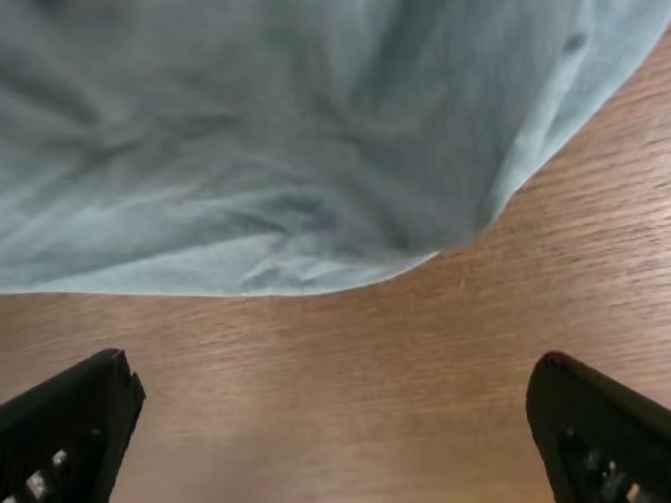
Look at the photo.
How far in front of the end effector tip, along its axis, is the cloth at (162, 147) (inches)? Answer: Around 2.4 in to go.
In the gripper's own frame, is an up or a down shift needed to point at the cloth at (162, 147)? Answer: Go up.
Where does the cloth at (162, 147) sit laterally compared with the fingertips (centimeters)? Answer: Something like 5.0 cm left.
